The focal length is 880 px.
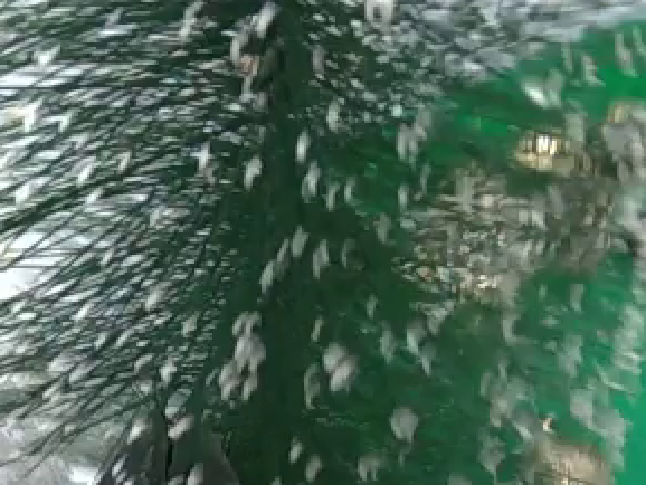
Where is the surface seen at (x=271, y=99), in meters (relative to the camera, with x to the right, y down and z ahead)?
(-0.010, -0.027, 0.174)

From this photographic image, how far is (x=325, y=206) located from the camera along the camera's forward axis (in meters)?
0.176

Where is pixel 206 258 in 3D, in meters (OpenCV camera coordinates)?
(-0.023, 0.003, 0.173)

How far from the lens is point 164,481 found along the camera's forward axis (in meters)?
0.106

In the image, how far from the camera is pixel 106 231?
0.172m

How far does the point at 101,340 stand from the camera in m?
0.173

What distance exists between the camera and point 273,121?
0.572 ft

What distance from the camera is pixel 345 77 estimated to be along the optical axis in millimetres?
177

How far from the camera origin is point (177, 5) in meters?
0.170

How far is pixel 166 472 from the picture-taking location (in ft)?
0.363

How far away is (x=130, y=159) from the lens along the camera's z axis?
0.171m

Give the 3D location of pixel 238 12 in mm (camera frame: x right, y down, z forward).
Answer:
(-17, -44, 171)
